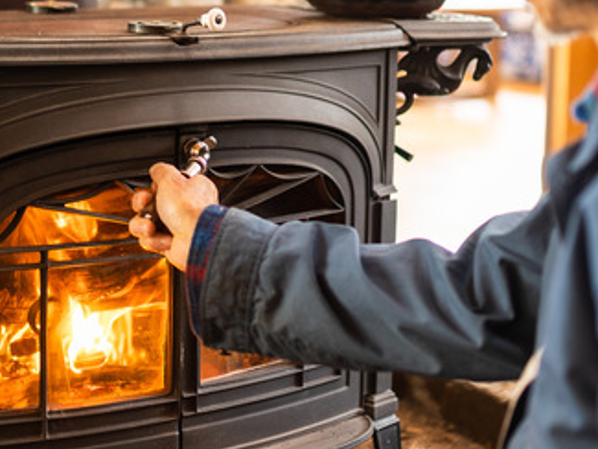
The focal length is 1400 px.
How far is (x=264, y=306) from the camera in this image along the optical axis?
157 cm

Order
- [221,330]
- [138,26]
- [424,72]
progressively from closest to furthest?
[221,330], [138,26], [424,72]

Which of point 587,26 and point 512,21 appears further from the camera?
point 512,21

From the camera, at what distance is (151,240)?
5.86ft

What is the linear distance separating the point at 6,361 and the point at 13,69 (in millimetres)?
468

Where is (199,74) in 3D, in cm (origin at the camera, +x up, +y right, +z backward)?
(22, -14, -204)

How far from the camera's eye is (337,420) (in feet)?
7.86

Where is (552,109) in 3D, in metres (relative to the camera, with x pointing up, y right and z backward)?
(0.32, 0.71, -3.99)

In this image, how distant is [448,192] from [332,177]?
296 cm

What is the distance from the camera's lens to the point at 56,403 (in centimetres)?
209

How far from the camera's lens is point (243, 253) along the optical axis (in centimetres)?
158

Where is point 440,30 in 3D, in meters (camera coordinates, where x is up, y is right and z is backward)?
(0.32, 0.23, -2.32)

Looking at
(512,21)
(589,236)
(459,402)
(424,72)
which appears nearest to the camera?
(589,236)

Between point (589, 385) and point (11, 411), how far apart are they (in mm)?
1163

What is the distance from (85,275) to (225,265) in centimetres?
59

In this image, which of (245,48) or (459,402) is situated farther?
(459,402)

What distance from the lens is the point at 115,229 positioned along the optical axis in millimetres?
2109

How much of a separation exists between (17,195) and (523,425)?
0.96 m

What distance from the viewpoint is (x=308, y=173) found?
2.23 metres

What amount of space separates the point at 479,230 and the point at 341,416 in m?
0.92

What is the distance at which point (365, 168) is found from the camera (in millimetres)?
2331

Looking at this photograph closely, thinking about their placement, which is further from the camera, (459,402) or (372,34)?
(459,402)

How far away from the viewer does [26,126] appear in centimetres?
190
